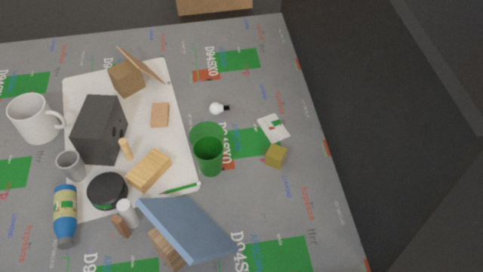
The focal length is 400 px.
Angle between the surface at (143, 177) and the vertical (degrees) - 90 degrees
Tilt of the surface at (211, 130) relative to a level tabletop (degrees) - 0 degrees
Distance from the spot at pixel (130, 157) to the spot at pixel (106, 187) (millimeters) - 102mm
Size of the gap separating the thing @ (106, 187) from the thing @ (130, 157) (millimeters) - 53mm
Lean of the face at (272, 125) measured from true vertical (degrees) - 90 degrees
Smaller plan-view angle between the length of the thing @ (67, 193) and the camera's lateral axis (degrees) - 75 degrees
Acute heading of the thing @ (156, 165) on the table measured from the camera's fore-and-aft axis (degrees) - 37 degrees
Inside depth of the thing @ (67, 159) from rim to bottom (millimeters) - 64mm
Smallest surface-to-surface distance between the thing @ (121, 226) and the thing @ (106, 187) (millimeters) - 52mm
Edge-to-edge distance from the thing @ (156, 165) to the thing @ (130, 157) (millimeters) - 38mm
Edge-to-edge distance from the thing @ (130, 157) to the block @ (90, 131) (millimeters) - 21mm
